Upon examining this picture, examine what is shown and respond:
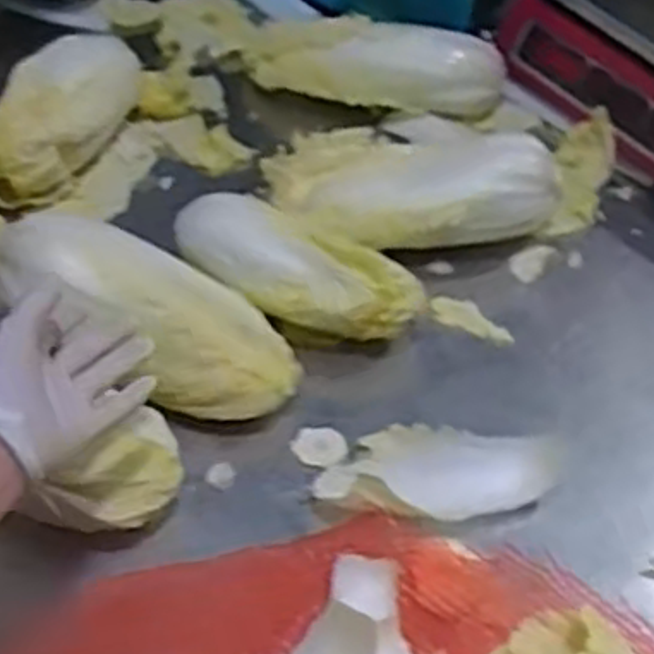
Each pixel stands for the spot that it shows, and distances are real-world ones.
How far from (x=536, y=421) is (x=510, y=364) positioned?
6.5 cm

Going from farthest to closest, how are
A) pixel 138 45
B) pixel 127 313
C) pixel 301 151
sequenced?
1. pixel 138 45
2. pixel 301 151
3. pixel 127 313

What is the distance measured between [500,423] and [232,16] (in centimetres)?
53.8

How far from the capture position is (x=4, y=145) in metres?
0.913

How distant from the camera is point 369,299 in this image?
82.0 cm

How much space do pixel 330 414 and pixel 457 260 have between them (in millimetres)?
197

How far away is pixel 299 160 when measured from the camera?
94.9 cm

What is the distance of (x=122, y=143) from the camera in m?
0.993

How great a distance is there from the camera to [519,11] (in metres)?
0.994

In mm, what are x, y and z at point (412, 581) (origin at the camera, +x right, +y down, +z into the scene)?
(57, 167, 712)

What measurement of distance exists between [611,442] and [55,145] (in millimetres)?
508

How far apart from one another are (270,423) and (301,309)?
0.299 ft

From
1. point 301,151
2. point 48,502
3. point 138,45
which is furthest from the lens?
point 138,45

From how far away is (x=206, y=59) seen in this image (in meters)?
1.075

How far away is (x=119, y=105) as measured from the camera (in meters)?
1.001

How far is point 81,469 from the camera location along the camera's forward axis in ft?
2.313

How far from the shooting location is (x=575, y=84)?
103.2cm

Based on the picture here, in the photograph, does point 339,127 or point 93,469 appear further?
point 339,127

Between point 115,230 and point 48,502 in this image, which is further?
point 115,230

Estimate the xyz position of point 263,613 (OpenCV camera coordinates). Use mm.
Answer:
(-40, 182, 684)

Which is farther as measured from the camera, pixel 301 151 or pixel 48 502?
pixel 301 151

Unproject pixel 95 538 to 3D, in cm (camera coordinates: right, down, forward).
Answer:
(-15.9, 14.4, 73.9)

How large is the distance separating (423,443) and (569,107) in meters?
0.416
